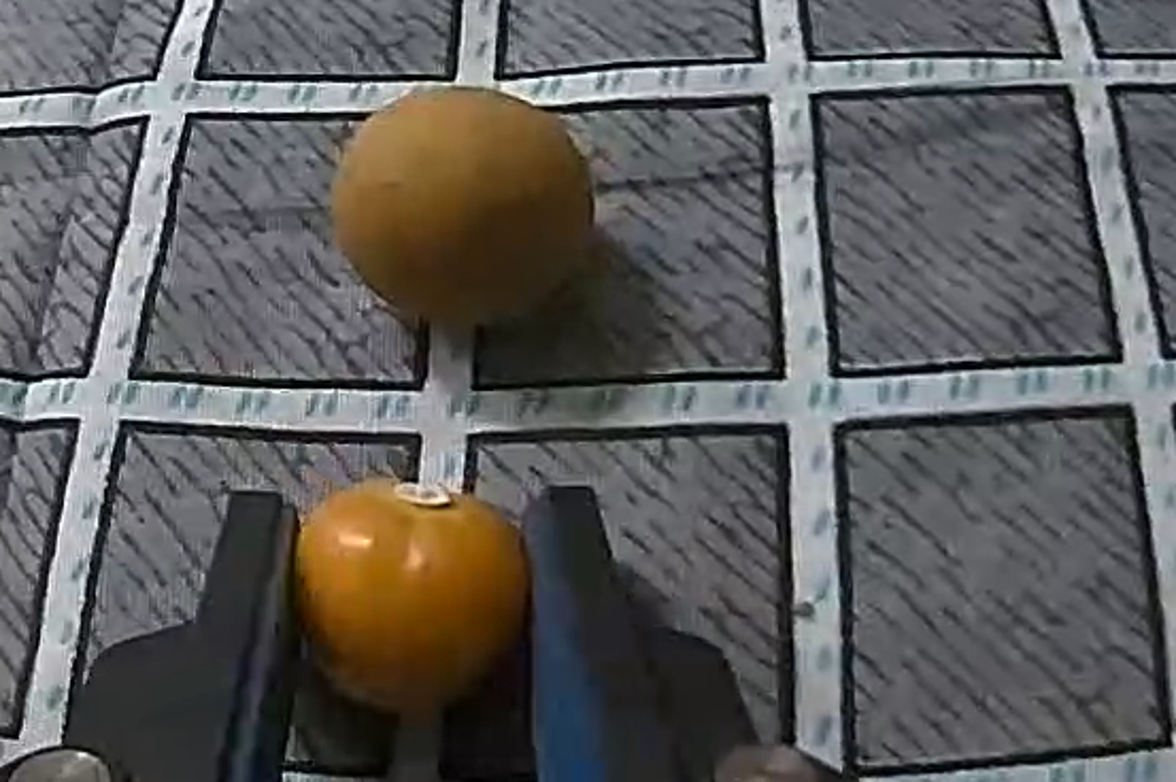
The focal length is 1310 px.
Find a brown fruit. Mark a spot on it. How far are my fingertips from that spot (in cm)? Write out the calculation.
Where the fingertips would meet: at (413, 569), depth ≈ 12.9 cm
Brown fruit: at (462, 207), depth ≈ 13.2 cm
Forward = object depth - fingertip depth = 13.2 - 12.9 = 0.3 cm
Right of the fingertips ≈ 0.5 cm
Down from the fingertips ≈ -3.7 cm
Total distance = √(forward² + right² + down²) = √(0.3² + 0.5² + (-3.7)²) = 3.7 cm
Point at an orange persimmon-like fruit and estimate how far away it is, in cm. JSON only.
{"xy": [405, 572], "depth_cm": 10.8}
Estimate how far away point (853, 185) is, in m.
0.146
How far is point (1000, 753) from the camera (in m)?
0.108
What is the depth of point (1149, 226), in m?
0.136
